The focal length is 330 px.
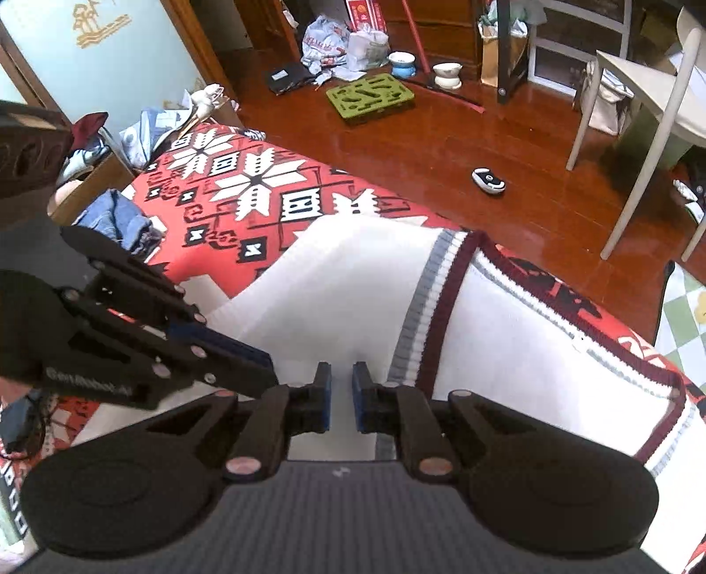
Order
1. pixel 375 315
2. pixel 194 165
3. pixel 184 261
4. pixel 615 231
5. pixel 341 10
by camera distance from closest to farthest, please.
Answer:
pixel 375 315 < pixel 184 261 < pixel 194 165 < pixel 615 231 < pixel 341 10

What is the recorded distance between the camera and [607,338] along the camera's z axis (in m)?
0.144

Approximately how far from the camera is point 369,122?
112.5 centimetres

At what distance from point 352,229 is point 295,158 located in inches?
4.94

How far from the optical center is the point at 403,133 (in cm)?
104.4

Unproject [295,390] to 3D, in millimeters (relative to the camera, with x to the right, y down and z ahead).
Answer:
(-13, 29, 93)

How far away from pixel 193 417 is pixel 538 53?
1.647 metres

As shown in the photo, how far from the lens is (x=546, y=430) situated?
0.060m

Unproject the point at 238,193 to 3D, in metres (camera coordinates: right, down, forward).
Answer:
(-0.093, -0.089, 0.277)

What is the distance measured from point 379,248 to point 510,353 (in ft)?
0.327

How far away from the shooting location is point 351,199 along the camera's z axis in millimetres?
247

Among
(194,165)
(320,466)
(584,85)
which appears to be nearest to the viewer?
(320,466)

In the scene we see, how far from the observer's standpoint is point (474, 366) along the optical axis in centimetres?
15.0

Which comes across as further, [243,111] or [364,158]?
[243,111]

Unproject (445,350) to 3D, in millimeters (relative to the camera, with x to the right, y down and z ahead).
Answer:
(53, 30, 159)

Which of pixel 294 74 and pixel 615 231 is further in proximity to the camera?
pixel 294 74

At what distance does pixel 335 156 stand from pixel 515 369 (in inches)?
41.65

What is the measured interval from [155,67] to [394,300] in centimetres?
164.0

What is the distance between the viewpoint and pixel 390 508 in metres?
0.045

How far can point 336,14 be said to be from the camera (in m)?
1.413

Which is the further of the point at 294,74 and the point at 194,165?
the point at 294,74

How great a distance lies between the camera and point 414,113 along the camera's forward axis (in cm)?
109.4

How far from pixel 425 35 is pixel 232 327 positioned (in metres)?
1.491
